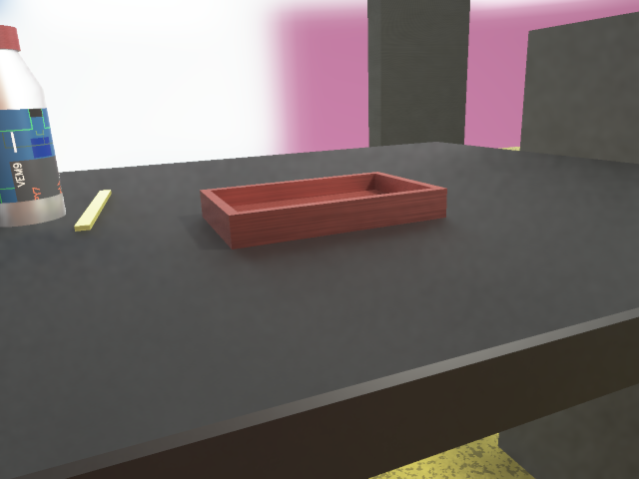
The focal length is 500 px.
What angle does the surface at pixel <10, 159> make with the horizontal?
90°

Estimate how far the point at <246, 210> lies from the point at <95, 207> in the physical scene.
116 millimeters

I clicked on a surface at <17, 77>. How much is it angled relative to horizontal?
65°

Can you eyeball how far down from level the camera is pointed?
16°

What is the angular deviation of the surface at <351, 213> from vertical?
0°

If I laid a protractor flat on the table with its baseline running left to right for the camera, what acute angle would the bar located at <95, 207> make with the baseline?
73°

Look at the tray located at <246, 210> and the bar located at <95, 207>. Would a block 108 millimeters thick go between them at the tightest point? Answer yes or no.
No

